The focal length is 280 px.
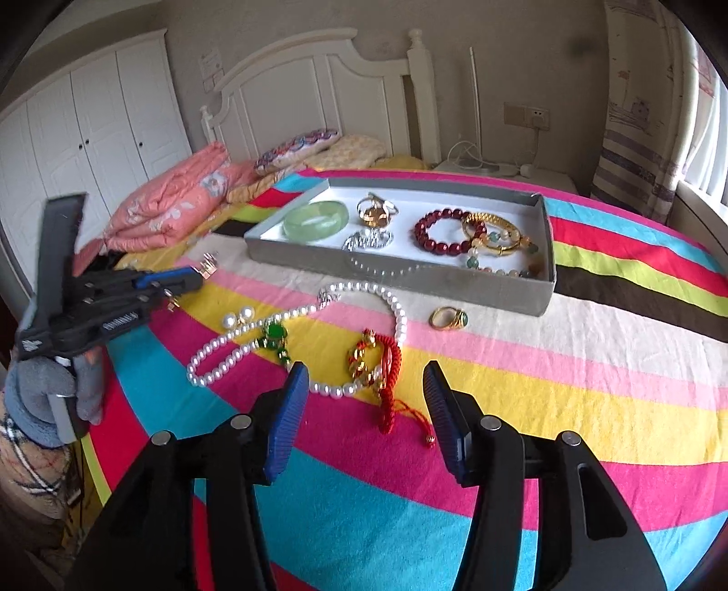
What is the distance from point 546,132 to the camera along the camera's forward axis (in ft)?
2.390

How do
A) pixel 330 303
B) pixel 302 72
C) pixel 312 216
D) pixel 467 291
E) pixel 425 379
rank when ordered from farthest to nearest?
pixel 302 72
pixel 312 216
pixel 330 303
pixel 467 291
pixel 425 379

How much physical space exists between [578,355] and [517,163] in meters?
1.023

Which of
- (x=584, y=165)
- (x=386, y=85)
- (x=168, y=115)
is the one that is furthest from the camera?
(x=168, y=115)

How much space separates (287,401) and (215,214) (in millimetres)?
1190

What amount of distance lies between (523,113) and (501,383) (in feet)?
3.480

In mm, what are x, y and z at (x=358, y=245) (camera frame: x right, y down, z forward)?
(-7, -54, 268)

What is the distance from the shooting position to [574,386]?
5.14 inches

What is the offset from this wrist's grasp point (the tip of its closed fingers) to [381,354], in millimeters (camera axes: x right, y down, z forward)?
(8, -2, 49)

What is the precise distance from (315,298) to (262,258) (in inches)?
3.88

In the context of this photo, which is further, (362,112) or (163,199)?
(362,112)

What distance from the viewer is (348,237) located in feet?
0.948

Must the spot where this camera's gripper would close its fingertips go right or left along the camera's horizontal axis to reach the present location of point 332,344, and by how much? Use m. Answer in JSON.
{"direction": "left", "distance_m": 0.024}

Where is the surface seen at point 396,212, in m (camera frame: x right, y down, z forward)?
(0.032, -0.095, 0.289)

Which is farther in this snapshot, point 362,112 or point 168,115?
point 168,115

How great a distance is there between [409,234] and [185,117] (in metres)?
2.375

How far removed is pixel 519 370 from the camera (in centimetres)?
15.0

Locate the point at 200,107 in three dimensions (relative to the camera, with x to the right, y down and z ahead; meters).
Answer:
(-1.200, -1.402, 1.398)

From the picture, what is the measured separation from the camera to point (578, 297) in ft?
0.594

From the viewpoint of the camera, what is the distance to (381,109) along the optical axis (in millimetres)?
956

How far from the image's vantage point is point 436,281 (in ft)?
0.652

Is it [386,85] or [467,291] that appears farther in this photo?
[386,85]

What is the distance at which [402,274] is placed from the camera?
0.686 ft

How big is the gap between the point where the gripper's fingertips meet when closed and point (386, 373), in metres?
0.037

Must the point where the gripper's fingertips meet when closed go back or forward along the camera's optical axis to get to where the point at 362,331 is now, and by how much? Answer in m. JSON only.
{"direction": "forward", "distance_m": 0.067}

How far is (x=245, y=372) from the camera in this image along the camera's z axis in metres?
0.183

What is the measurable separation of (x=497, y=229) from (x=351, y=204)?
0.634 ft
